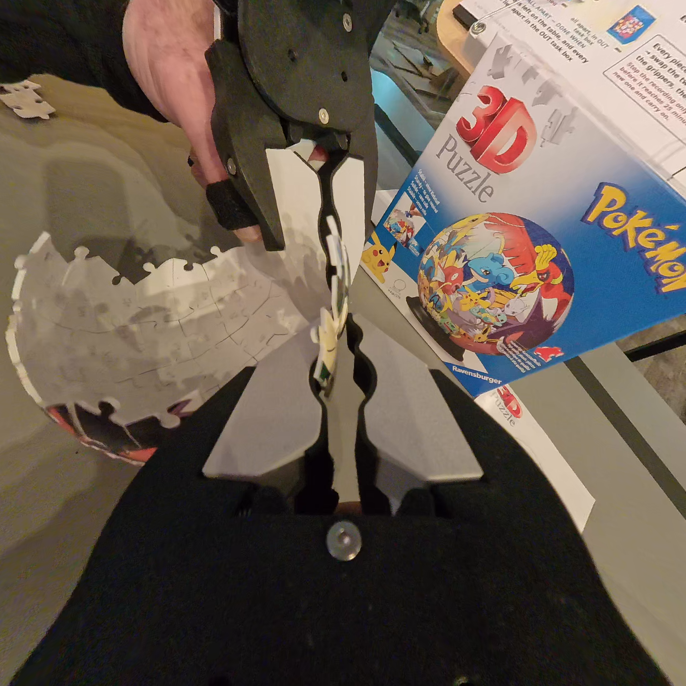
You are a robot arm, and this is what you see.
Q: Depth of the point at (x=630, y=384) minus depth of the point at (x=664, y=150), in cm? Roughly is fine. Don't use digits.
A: Twenty-two centimetres
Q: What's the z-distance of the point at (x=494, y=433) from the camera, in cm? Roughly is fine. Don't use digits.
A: Seven centimetres
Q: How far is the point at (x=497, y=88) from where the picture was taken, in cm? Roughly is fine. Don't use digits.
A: Seventeen centimetres
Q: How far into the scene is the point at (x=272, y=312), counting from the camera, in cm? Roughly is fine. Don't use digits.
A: Eighteen centimetres
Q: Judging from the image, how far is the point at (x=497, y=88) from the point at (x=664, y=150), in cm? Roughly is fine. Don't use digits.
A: Fifteen centimetres
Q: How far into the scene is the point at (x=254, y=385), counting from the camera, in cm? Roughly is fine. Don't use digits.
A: Nine centimetres
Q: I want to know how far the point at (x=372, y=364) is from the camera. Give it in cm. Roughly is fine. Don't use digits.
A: Ten centimetres
